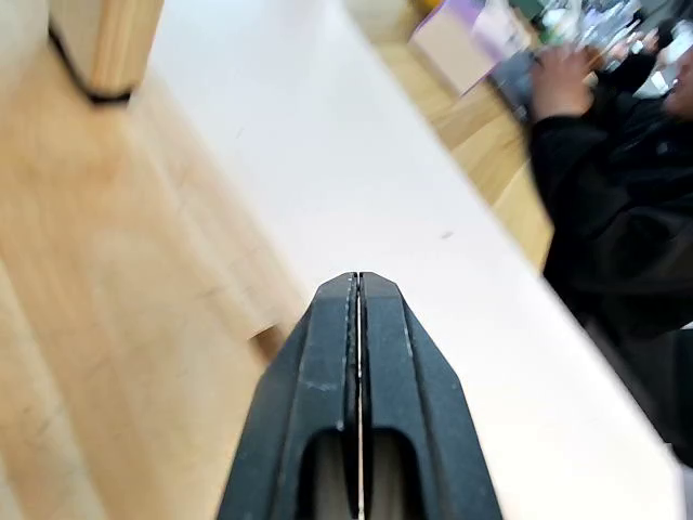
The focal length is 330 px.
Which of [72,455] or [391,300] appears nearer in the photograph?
[391,300]

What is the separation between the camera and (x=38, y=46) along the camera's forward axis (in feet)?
0.463

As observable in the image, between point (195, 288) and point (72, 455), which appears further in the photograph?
point (195, 288)

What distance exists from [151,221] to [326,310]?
0.367 feet

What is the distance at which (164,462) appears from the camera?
0.114 metres

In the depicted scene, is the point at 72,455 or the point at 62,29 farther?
the point at 62,29

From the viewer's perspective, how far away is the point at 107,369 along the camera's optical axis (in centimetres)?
11.5

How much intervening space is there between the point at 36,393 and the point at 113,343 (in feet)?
0.080

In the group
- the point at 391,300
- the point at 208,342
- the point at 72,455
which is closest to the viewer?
the point at 391,300

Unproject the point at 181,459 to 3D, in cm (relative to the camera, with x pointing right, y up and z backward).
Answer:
(-6.1, -6.7, -11.7)

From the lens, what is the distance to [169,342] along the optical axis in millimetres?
129

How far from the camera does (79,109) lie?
0.143 m

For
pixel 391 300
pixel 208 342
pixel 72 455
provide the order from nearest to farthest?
1. pixel 391 300
2. pixel 72 455
3. pixel 208 342

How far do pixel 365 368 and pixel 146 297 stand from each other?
0.358 feet

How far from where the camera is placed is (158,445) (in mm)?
115

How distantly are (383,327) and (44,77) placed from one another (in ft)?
0.601

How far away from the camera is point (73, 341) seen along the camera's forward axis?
0.113 metres

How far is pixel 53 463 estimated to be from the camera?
0.325ft

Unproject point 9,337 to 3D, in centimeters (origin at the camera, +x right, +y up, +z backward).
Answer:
(-11.0, -2.1, -10.4)

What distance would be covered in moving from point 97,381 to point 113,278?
38mm

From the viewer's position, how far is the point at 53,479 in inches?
3.85

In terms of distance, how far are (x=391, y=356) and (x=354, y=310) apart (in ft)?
0.052

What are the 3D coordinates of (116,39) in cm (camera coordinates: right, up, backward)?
(-9.3, 9.2, -12.8)
